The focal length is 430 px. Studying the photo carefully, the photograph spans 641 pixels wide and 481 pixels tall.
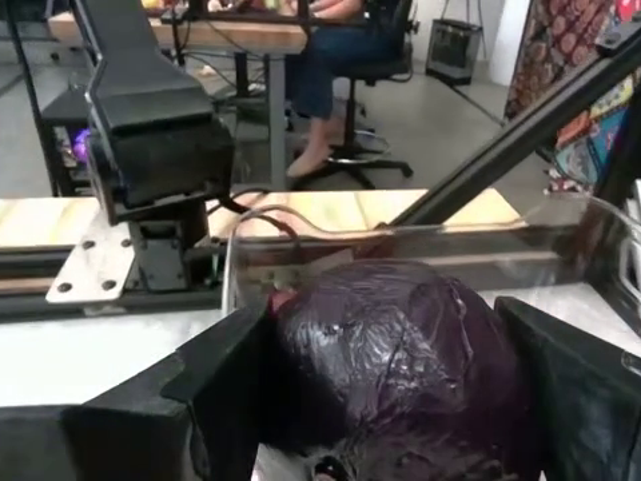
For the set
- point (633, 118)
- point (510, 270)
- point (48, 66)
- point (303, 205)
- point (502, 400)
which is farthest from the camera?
point (48, 66)

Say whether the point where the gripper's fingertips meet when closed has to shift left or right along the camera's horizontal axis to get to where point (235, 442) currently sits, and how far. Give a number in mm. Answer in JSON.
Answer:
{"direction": "left", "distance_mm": 32}

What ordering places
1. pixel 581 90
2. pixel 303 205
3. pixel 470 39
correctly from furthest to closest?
pixel 470 39
pixel 303 205
pixel 581 90

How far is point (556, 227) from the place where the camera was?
1.254ft

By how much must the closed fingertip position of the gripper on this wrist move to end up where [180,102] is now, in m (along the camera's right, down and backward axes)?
(-0.101, -0.104, -0.159)

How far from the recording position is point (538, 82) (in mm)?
2514

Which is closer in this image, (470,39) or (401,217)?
(401,217)

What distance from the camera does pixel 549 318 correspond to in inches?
3.51

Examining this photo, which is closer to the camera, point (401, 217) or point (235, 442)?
point (235, 442)

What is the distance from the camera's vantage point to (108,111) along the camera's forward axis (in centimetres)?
24.8

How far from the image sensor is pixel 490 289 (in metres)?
0.375

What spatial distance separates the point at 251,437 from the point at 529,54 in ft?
10.057

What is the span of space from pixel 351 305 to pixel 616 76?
288mm

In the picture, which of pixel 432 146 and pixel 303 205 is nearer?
pixel 303 205

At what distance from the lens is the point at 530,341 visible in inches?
3.34

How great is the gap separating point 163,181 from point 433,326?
0.741ft

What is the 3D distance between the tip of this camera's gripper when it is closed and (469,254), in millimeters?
301

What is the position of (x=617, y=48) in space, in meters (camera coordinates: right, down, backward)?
(0.191, -0.123, -0.265)

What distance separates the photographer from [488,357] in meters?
0.079

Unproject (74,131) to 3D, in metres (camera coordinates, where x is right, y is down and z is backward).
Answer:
(-0.940, -0.416, -1.708)

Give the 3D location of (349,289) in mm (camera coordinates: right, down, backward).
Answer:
(6, 10, -93)

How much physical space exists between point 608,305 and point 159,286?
368 mm

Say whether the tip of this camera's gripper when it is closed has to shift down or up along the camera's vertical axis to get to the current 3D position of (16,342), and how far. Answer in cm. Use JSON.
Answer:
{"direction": "down", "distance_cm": 5.1}

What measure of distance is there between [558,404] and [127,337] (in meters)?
0.303

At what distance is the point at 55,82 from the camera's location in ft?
11.500

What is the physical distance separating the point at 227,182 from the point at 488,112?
9.985 ft

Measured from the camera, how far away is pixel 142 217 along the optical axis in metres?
0.294
